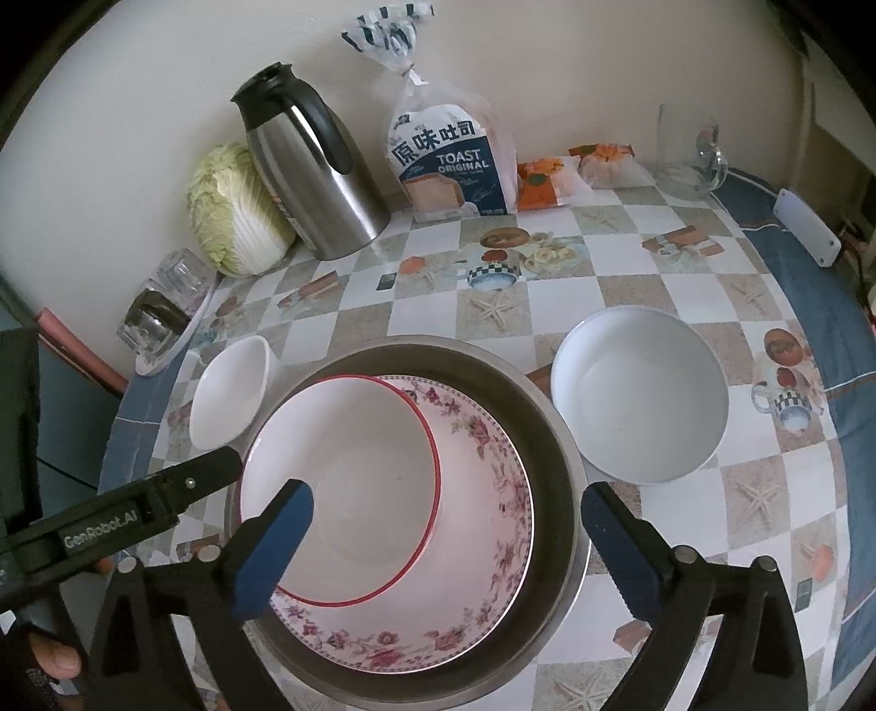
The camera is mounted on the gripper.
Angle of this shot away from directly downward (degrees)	38
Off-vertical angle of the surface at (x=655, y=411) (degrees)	78
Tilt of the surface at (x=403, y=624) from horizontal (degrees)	22
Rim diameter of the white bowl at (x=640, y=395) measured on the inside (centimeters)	10.3
